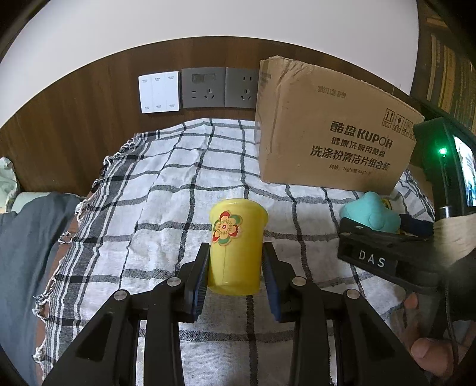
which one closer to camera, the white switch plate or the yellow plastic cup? The yellow plastic cup.
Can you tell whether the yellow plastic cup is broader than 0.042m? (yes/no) No.
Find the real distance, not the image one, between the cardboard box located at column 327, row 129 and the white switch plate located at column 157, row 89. About 0.31m.
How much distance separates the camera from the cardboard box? About 0.17m.
